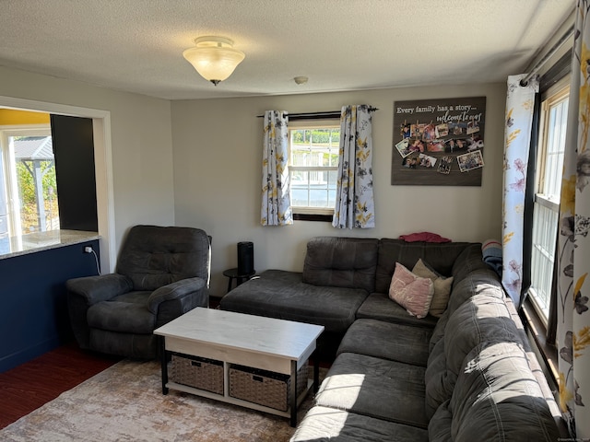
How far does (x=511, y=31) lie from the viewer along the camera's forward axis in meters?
2.20

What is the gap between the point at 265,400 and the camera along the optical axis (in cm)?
258

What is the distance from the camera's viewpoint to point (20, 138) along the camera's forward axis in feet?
17.3

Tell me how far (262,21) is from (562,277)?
5.63 ft

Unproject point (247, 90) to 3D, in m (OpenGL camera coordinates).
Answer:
(-0.46, 1.27, -4.01)

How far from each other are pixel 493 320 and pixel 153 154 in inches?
151

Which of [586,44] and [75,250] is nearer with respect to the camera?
[586,44]

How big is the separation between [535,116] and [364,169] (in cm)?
156

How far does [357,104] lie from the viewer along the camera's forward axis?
4.01 m

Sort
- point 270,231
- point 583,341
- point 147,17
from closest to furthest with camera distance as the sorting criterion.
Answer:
point 583,341 < point 147,17 < point 270,231

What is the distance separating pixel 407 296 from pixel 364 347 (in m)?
0.80

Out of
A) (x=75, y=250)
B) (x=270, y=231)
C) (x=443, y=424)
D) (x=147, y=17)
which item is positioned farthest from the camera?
(x=270, y=231)

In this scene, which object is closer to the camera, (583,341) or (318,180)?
(583,341)

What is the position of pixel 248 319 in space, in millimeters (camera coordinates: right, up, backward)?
(-338, -719, -2986)

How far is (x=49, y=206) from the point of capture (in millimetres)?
5504

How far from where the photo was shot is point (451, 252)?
11.9 ft

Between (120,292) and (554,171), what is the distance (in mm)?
3533

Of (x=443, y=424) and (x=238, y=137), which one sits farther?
(x=238, y=137)

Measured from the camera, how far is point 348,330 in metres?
3.02

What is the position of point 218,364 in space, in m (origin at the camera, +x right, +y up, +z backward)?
(-0.50, -0.94, -2.70)

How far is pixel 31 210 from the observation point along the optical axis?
548cm

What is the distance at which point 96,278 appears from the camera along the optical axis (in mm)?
3609

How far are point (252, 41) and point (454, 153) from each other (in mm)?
2209
